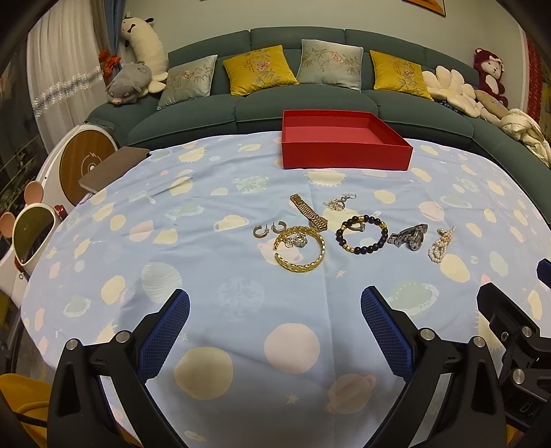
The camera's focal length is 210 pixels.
The brown notebook @ column 114, row 167 and the spot at pixel column 118, row 122: which of them is farther from the lens?
=> spot at pixel column 118, row 122
The green sofa @ column 310, row 103 and the blue planet-print cloth @ column 207, row 241: which of them is farther from the lens?
=> green sofa
The silver watch @ column 409, row 236 and the empty red box @ column 344, row 152: which of them is farther from the lens?
=> empty red box
The silver earring @ column 339, row 202 and the spot at pixel column 228, row 373: which of them is farther from the lens?
=> silver earring @ column 339, row 202
The spot at pixel column 351, row 261 and the spot at pixel column 204, row 87: which of them is farther from the lens?
=> spot at pixel column 204, row 87
The spot at pixel column 124, row 185 and the spot at pixel column 337, row 381: which of them is farther from the lens?
=> spot at pixel column 124, row 185
